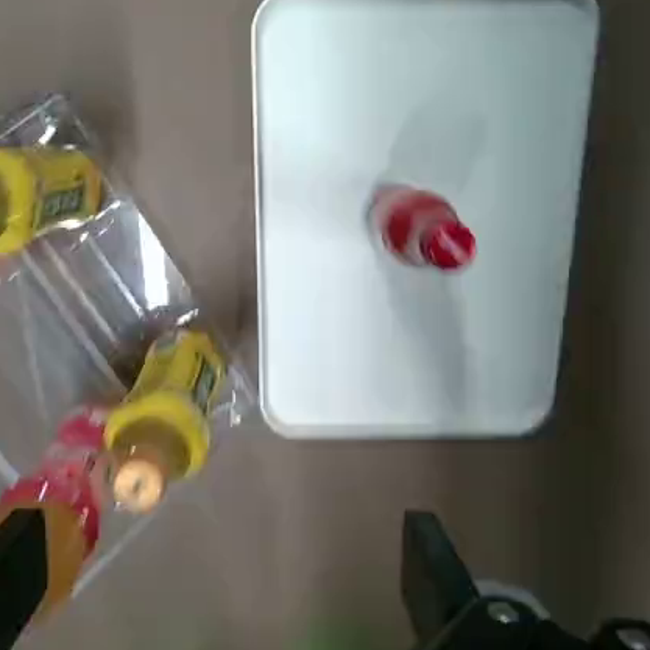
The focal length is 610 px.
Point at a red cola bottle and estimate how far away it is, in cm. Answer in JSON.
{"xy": [424, 233], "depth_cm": 36.5}
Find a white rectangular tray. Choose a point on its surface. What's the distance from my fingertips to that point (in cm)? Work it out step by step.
Where the fingertips would meet: pixel (227, 519), depth ≈ 15.6 cm
White rectangular tray: pixel (415, 371), depth ≈ 56.0 cm
Ahead = object depth - fingertip depth = 56.0 - 15.6 = 40.4 cm
Right of the fingertips ≈ 15.2 cm
Down from the fingertips ≈ -0.6 cm
Straight-line distance = √(ahead² + right² + down²) = √(40.4² + 15.2² + (-0.6)²) = 43.2 cm
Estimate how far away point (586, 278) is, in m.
0.53
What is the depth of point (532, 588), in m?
0.62
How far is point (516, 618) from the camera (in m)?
0.09
